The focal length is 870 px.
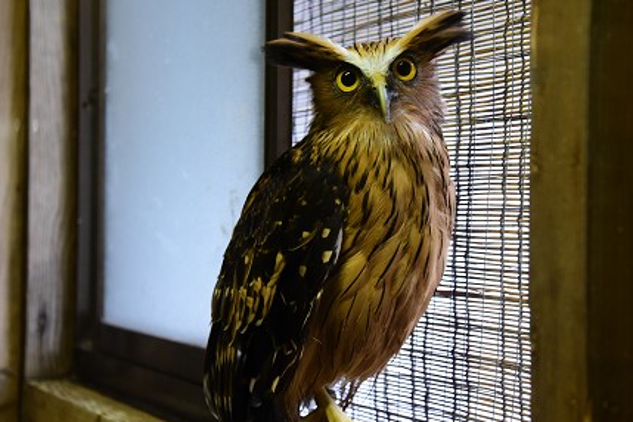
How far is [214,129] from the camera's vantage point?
1656mm

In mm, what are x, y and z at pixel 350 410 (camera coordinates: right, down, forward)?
(51, 295, 1291)

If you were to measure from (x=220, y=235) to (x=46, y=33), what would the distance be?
71cm

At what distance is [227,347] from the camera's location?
1.15 meters

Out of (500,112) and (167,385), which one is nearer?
(500,112)

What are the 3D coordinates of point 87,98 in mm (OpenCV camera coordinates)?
(-525, -260, 2028)

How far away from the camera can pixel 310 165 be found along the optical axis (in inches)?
41.6

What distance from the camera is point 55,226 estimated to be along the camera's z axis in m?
2.01

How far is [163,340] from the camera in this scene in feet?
5.67

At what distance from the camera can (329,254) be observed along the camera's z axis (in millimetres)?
1009

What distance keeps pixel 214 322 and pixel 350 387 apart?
0.21 metres

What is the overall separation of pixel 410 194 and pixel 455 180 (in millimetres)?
97

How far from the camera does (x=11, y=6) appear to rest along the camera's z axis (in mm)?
1953

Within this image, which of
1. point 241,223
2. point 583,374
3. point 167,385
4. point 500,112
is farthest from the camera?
point 167,385

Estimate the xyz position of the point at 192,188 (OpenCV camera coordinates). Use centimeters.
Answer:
(-24, -5, 173)

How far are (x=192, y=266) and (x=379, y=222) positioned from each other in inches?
31.0

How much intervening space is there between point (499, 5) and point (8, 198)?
4.40 feet

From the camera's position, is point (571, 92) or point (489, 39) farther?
point (489, 39)

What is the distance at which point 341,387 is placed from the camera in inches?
49.0

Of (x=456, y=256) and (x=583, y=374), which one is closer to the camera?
(x=583, y=374)

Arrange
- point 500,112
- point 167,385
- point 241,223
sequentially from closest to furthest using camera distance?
point 500,112 < point 241,223 < point 167,385

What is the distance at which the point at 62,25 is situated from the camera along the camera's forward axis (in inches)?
78.9

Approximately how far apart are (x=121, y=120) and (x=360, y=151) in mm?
1065
